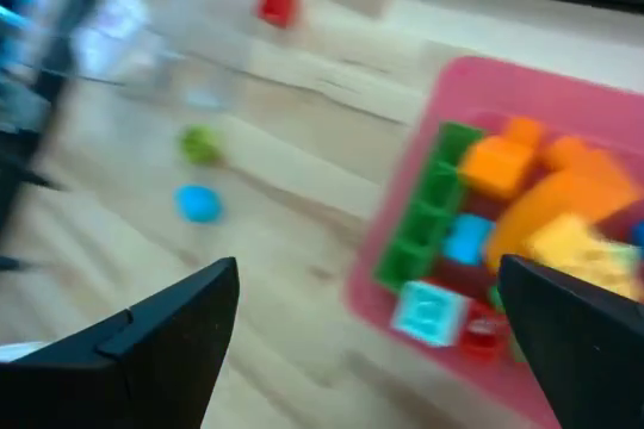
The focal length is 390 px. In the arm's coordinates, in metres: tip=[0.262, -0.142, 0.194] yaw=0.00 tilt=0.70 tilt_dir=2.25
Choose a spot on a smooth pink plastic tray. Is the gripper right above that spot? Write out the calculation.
Smooth pink plastic tray: at (630, 101)
Going straight down, the gripper lands at: (482, 279)
Gap right in the picture ≈ 0.102 m
Gap up in the picture ≈ 0.120 m
Picture right, in the arm's axes = (cos(yaw), sin(yaw)) = (cos(0.00), sin(0.00)) = (1.000, 0.000)
Picture up, in the arm's axes = (-sin(yaw), cos(yaw)) = (0.000, 1.000)
Move = gap right * picture right + gap up * picture up = 0.102 * (1.000, 0.000) + 0.120 * (0.000, 1.000) = (0.102, 0.120) m
Target = tip + move = (0.262, -0.142) + (0.102, 0.120) = (0.364, -0.022) m
Length of the move = sqrt(0.102^2 + 0.120^2) = 0.157 m
Lined up (within 0.02 m)? 0.157 >= 0.02, so no
